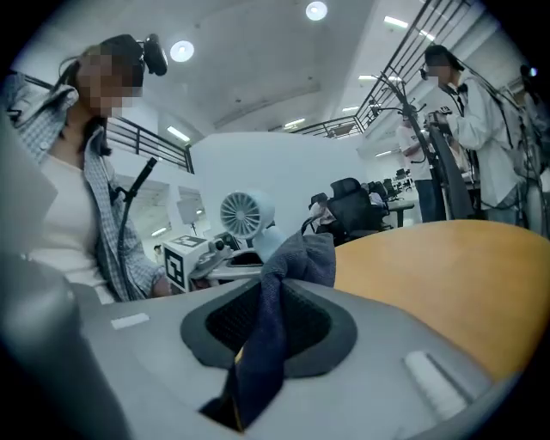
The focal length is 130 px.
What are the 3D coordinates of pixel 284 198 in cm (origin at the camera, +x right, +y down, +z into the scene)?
(18.5, -35.2, 256.0)

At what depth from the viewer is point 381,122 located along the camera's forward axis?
247.6 cm

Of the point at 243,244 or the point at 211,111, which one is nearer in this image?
the point at 243,244

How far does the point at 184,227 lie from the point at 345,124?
5.513 metres

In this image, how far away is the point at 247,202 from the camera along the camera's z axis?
13.8 centimetres

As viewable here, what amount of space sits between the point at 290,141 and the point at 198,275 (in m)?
2.945

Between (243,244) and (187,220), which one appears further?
(243,244)

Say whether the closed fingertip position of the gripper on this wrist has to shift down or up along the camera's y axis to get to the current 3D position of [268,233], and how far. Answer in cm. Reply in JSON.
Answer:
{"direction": "up", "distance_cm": 3.2}

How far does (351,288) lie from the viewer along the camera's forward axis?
0.328 m

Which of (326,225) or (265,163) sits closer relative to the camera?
(326,225)

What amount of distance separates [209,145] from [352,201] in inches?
121.51

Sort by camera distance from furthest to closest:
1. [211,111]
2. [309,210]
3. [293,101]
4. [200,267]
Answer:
[293,101]
[211,111]
[309,210]
[200,267]

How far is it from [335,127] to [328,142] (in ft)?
6.646

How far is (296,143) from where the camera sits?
2.535 m

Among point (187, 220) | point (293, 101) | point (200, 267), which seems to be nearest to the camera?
point (200, 267)

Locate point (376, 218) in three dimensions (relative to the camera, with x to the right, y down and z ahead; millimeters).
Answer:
(1008, 30, 1100)

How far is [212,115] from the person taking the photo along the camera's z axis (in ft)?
12.163

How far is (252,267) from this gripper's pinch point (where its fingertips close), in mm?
56

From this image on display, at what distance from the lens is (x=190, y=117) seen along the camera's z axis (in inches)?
124.98

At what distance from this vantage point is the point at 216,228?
261.1 centimetres

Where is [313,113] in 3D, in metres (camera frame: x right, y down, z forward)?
(1.793, -4.898, 5.099)

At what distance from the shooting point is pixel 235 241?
89.26 inches

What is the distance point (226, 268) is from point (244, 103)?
5574 mm

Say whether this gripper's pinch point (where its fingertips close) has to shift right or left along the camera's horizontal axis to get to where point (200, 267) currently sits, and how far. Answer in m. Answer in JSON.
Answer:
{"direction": "left", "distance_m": 0.102}

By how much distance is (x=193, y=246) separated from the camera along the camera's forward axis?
0.585 ft

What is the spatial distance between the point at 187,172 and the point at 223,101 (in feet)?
9.660

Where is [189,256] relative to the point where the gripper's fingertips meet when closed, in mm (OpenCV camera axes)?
(-112, 4, 50)
